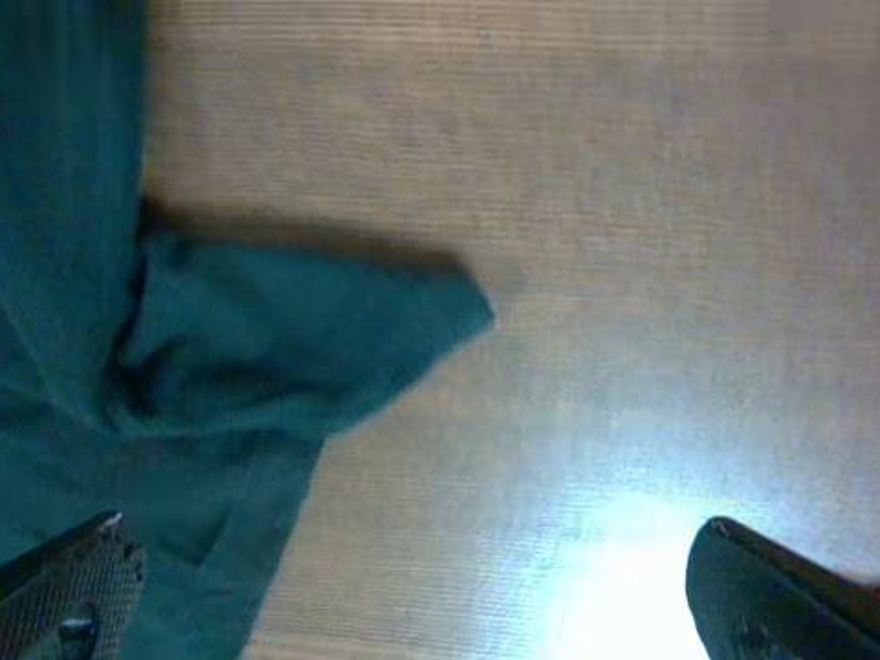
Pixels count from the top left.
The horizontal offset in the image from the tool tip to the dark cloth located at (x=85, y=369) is 12 centimeters to the left.
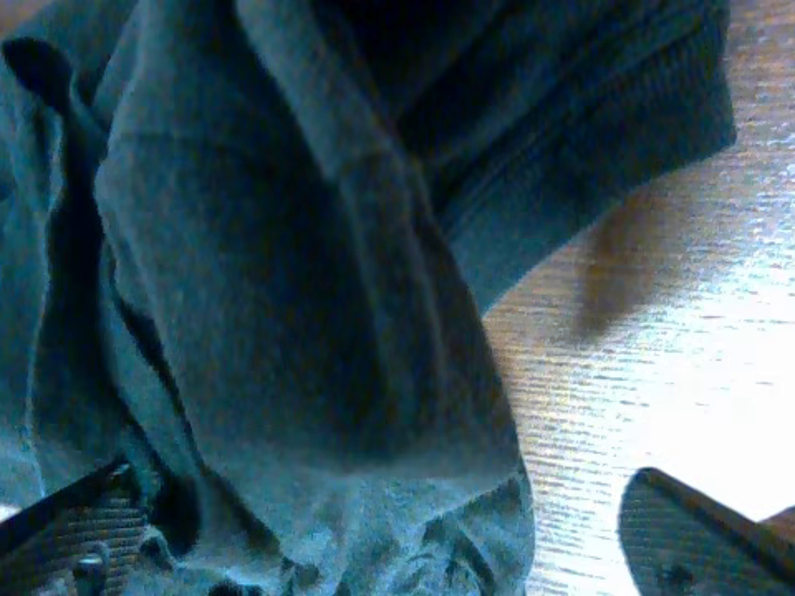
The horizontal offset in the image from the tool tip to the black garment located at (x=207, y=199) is 2 centimeters to the left.
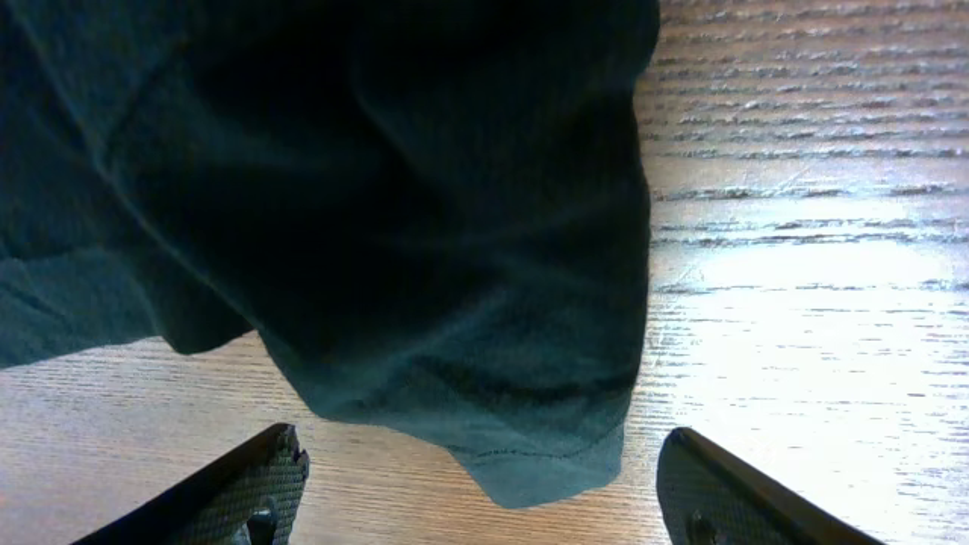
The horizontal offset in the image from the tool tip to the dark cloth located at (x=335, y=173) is 2 centimeters to the left.
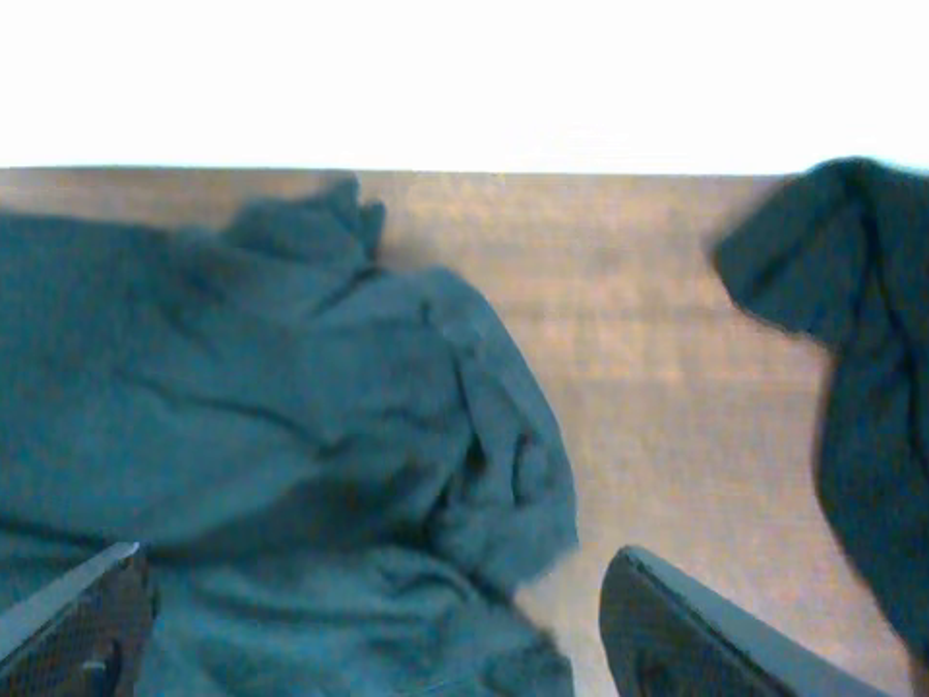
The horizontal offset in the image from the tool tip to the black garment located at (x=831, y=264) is 26 centimeters to the right.
